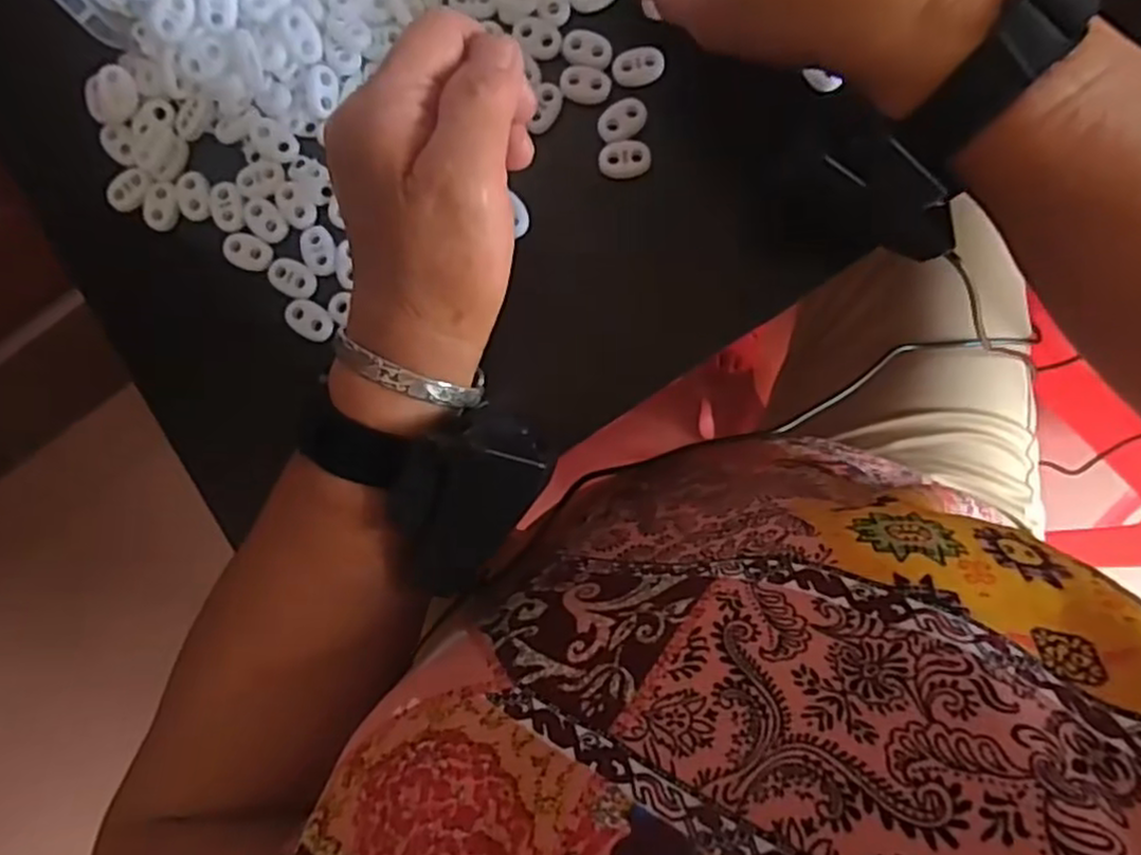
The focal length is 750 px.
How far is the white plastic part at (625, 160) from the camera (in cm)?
32.8
